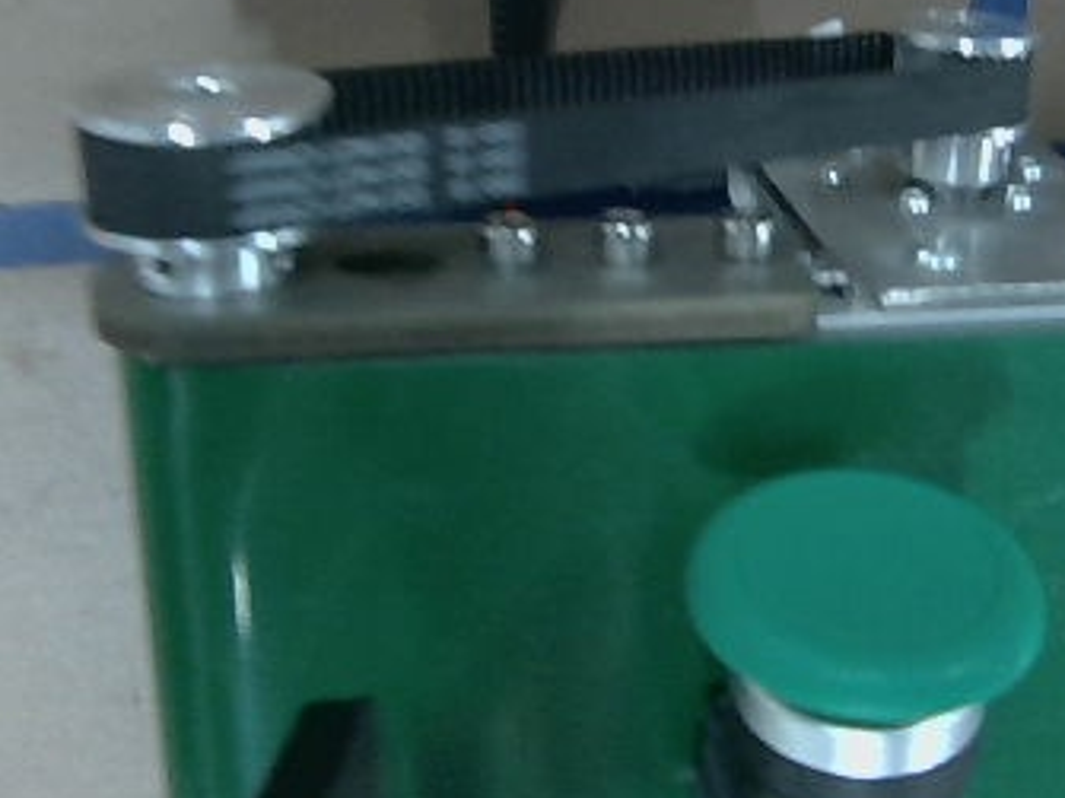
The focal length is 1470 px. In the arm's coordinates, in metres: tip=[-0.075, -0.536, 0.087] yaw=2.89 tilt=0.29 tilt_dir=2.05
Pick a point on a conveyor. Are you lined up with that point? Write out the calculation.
Conveyor: pixel (437, 557)
Where the gripper would land: (781, 738)
Error right in the picture ≈ -0.035 m
Error up in the picture ≈ 0.012 m
Picture right, in the arm's axes = (cos(yaw), sin(yaw)) = (cos(2.89), sin(2.89)) = (-0.969, 0.249)
Picture up, in the arm's axes = (-sin(yaw), cos(yaw)) = (-0.249, -0.969)
Move = error right × picture right + error up × picture up = -0.035 × (-0.969, 0.249) + 0.012 × (-0.249, -0.969) = (0.031, -0.020) m
New position = tip + move = (-0.075, -0.536) + (0.031, -0.020) = (-0.044, -0.556) m
Length of the move = √(0.031² + (-0.020)²) = 0.037 m
Lined up (within 0.02 m)? 0.037 ≥ 0.02, so no
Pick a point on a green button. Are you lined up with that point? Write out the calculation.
Green button: pixel (866, 605)
Where the gripper would land: (781, 738)
Error right in the picture ≈ 0.010 m
Error up in the picture ≈ 0.014 m
Picture right, in the arm's axes = (cos(yaw), sin(yaw)) = (cos(2.89), sin(2.89)) = (-0.969, 0.249)
Picture up, in the arm's axes = (-sin(yaw), cos(yaw)) = (-0.249, -0.969)
Move = error right × picture right + error up × picture up = 0.010 × (-0.969, 0.249) + 0.014 × (-0.249, -0.969) = (-0.013, -0.011) m
New position = tip + move = (-0.075, -0.536) + (-0.013, -0.011) = (-0.088, -0.547) m
Length of the move = √((-0.013)² + (-0.011)²) = 0.017 m
Lined up (within 0.02 m)? 0.017 < 0.02, so yes
